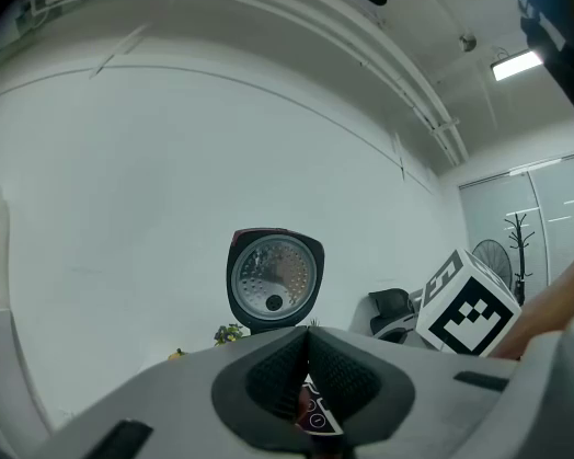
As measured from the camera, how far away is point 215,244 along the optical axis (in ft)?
2.071

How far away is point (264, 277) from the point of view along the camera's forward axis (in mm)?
438

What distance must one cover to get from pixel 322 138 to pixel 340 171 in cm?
25.1

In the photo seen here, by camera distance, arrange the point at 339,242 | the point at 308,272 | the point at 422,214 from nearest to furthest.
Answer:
the point at 308,272, the point at 339,242, the point at 422,214

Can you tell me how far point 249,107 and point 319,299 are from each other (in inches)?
43.40

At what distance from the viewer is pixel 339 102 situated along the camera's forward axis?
1.299 m

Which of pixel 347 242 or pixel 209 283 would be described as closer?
pixel 209 283

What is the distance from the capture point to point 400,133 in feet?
5.791

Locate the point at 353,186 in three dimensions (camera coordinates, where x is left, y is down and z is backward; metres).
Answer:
(-0.434, -0.292, -1.035)

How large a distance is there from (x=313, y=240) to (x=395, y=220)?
1.084 m

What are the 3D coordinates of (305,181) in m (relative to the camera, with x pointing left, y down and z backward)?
(-0.094, -0.261, -0.877)

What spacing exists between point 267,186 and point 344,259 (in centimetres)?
55.8

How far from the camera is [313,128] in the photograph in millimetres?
1005

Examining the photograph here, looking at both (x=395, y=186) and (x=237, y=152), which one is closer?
(x=237, y=152)

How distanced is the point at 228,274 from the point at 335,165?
923 millimetres

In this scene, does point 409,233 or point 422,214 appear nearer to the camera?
point 409,233

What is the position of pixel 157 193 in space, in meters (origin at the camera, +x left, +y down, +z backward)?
(0.514, -0.151, -0.578)

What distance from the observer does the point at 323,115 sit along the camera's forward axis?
42.31 inches

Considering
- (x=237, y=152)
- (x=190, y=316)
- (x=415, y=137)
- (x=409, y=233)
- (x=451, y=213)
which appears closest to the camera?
(x=190, y=316)

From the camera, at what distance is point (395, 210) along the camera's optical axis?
122.1 centimetres

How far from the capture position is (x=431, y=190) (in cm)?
181.8

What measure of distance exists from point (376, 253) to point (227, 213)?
0.930 meters

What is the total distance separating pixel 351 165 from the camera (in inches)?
42.36
